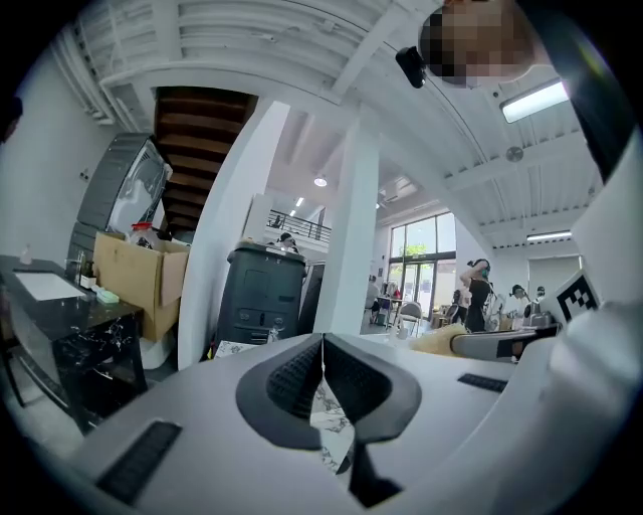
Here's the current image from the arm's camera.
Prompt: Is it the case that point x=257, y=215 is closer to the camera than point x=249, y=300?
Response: no

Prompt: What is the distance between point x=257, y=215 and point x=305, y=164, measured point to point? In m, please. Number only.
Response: 3.37

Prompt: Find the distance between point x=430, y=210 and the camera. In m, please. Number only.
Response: 5.08

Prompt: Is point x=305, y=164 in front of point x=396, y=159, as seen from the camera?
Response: no

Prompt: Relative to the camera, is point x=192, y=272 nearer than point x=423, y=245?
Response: yes

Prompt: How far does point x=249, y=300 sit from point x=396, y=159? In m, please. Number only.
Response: 2.02

